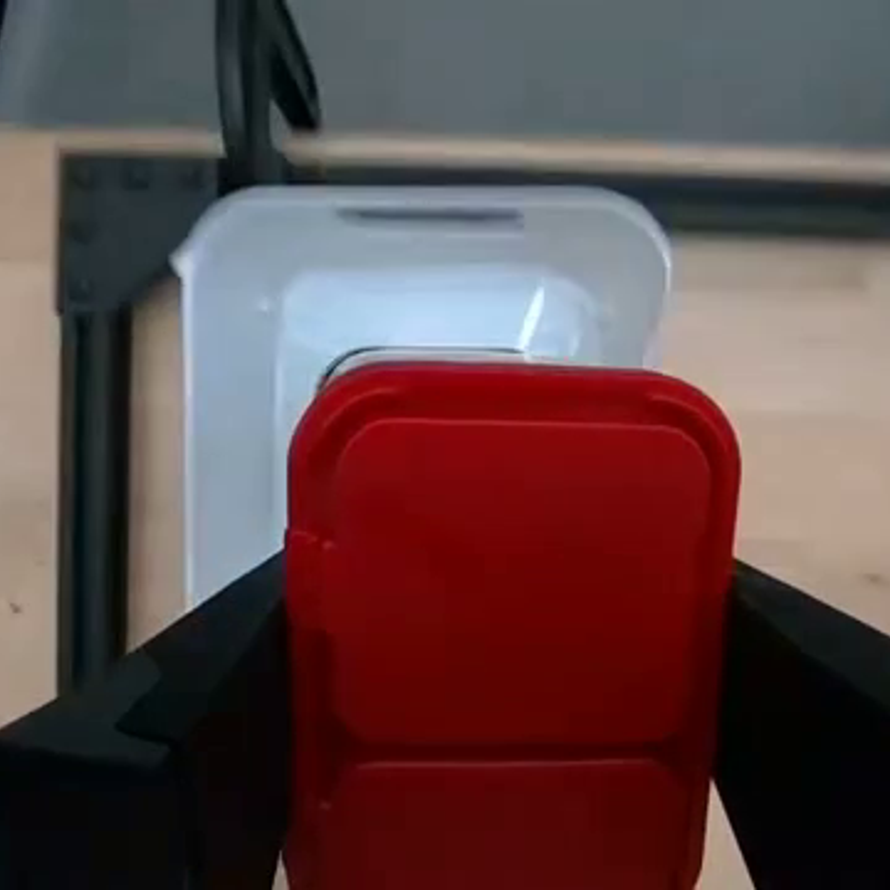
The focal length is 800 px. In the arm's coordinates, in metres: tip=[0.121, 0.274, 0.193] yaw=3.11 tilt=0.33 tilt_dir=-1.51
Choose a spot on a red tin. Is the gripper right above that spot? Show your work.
Red tin: pixel (510, 616)
Going straight down, the gripper lands at: (486, 592)
Offset right in the image ≈ 0.002 m
Offset up in the image ≈ 0.002 m
Image right, in the arm's axes = (cos(yaw), sin(yaw)) = (cos(3.11), sin(3.11)) = (-1.000, 0.032)
Image up, in the arm's axes = (-sin(yaw), cos(yaw)) = (-0.032, -1.000)
Move = offset right × image right + offset up × image up = 0.002 × (-1.000, 0.032) + 0.002 × (-0.032, -1.000) = (-0.002, -0.002) m
Target = tip + move = (0.121, 0.274) + (-0.002, -0.002) = (0.119, 0.272) m
Length of the move = √((-0.002)² + (-0.002)²) = 0.003 m
Lined up (within 0.02 m)? 0.003 < 0.02, so yes
